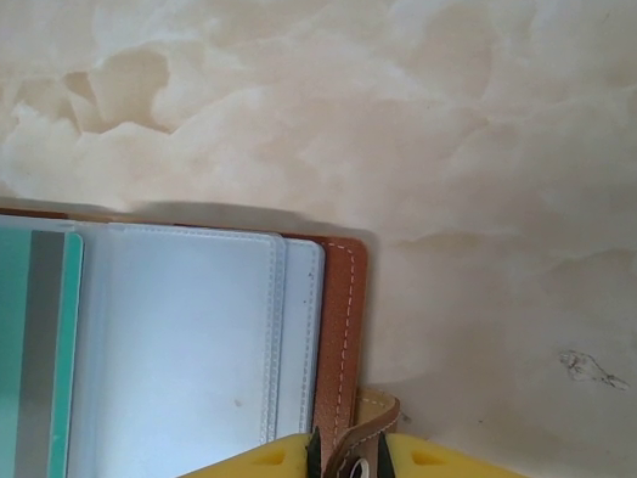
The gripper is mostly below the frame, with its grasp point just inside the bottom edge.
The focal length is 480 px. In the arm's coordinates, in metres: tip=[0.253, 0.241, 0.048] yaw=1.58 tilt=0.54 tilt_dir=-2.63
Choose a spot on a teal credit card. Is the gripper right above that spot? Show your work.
Teal credit card: pixel (18, 274)
Going straight down, the gripper lands at: (349, 457)
Error right in the picture: about -0.116 m
Error up in the picture: about 0.037 m
Picture right, in the arm's axes = (cos(yaw), sin(yaw)) = (cos(1.58), sin(1.58)) = (-0.009, 1.000)
Picture up, in the arm's axes = (-sin(yaw), cos(yaw)) = (-1.000, -0.009)
Move = error right * picture right + error up * picture up = -0.116 * (-0.009, 1.000) + 0.037 * (-1.000, -0.009) = (-0.036, -0.116) m
Target = tip + move = (0.253, 0.241) + (-0.036, -0.116) = (0.217, 0.125) m
Length of the move = sqrt((-0.036)^2 + (-0.116)^2) = 0.121 m
Lined up (within 0.02 m)? 0.121 >= 0.02, so no
